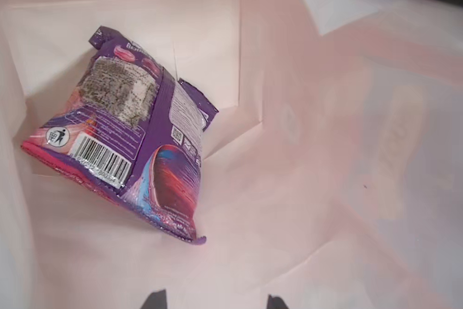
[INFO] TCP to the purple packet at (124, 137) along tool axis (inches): 5
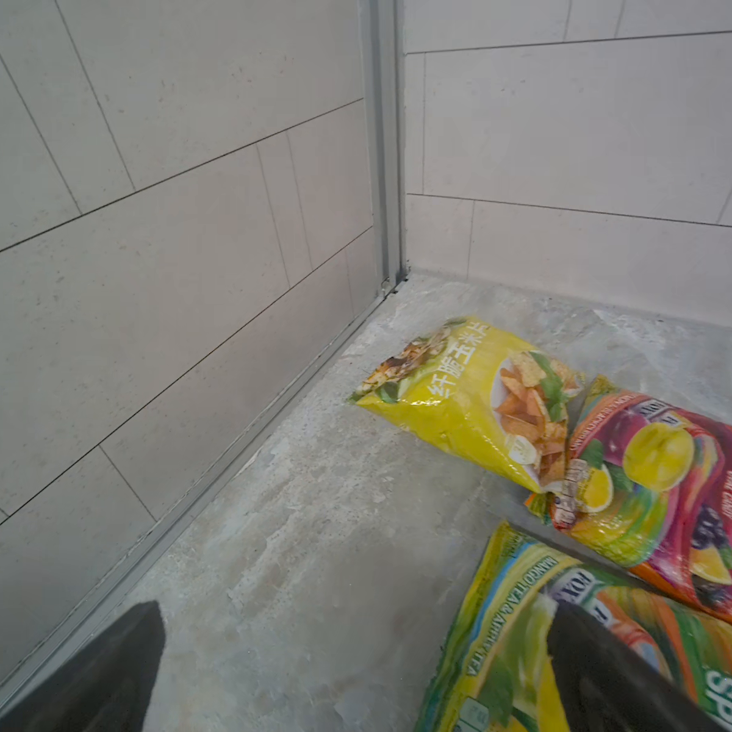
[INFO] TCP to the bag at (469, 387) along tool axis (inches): 7
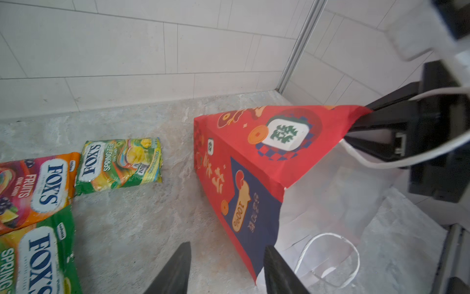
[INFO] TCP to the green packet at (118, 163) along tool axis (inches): 8
